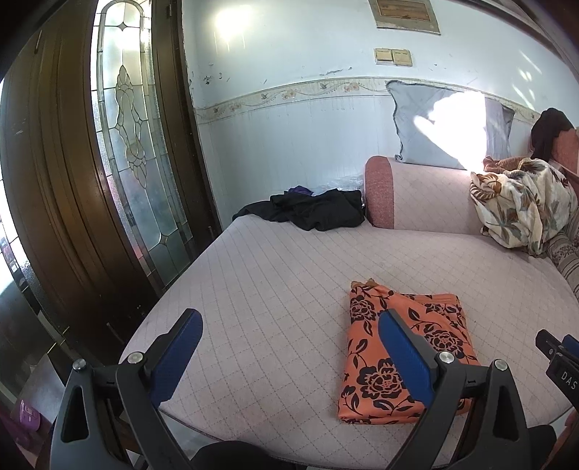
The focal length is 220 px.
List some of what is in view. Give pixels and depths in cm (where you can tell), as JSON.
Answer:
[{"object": "pink quilted cushion", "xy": [274, 274], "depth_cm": 55.0}, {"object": "wooden glass door", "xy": [133, 143]}, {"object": "grey pillow", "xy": [446, 125], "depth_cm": 64.0}]

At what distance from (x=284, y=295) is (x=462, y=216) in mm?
669

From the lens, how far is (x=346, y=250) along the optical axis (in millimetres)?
610

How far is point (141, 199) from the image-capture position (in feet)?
2.469

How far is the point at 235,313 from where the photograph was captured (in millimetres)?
438

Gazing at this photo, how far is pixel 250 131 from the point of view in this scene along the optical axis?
102.9 cm

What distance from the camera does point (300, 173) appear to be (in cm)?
106.2

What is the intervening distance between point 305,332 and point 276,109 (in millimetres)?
960

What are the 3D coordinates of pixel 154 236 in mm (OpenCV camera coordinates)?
(-572, 1, 829)

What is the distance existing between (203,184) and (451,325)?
117.9 cm

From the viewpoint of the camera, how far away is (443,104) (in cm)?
61.4

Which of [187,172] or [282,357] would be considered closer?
[282,357]

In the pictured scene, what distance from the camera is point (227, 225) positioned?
4.215 feet

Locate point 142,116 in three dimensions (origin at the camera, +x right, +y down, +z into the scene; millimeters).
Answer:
(-610, -506, 690)

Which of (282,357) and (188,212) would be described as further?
(188,212)

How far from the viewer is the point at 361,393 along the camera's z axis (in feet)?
0.697

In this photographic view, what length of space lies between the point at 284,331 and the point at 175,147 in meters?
0.943

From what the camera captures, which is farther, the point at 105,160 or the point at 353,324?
the point at 105,160
